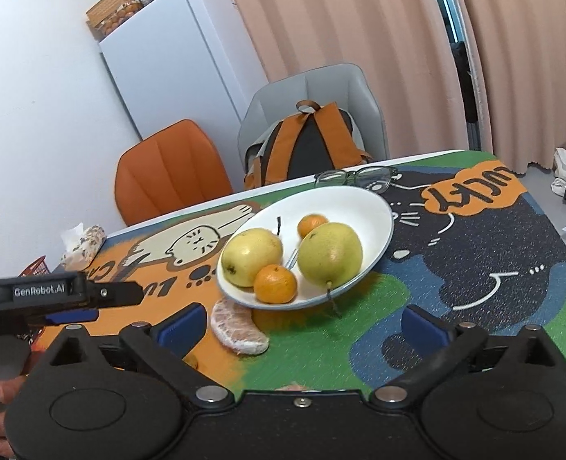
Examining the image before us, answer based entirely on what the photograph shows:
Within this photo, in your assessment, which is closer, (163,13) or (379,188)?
(379,188)

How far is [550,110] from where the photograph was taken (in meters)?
1.104

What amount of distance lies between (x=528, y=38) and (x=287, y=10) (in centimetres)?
126.4

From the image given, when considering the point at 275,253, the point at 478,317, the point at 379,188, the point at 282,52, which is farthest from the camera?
the point at 282,52

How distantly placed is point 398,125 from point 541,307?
1453mm

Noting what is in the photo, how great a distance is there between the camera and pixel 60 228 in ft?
2.836

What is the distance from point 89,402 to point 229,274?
0.277 metres

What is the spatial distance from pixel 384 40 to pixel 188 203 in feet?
3.920

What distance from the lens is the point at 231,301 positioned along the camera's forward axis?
331mm

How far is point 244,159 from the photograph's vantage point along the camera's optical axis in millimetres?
958

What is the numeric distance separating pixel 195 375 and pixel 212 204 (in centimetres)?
60.2

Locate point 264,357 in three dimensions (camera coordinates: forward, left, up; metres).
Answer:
(0.269, 0.018, -0.120)

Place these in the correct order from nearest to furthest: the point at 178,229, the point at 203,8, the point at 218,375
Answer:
the point at 218,375 < the point at 178,229 < the point at 203,8

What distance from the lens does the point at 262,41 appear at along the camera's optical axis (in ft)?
4.442

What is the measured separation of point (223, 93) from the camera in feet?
3.591

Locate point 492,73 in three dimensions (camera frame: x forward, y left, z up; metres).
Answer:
(1.110, -1.036, 0.795)

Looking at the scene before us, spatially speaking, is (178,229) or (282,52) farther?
(282,52)

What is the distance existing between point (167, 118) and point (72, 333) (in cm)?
129.2

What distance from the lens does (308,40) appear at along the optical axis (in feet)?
4.276

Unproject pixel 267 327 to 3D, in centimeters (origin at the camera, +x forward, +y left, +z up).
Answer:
(30.1, 1.6, -9.9)

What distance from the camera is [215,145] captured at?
3.665ft

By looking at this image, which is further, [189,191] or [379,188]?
[189,191]

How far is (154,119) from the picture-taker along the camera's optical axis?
1.196m
